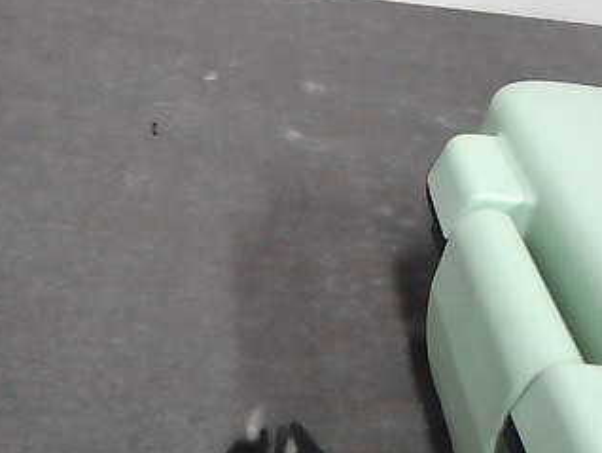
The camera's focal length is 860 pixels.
<question>Distance from camera to the surface at (593, 393): does it exceed 40 cm?</question>
<answer>No.</answer>
<question>Need the closer of the surface at (277, 18) and the surface at (116, 292) to the camera.</question>
<answer>The surface at (116, 292).</answer>
<question>What depth does the camera see the surface at (368, 395) at, in cm?</question>
<answer>Approximately 30.3 cm.</answer>
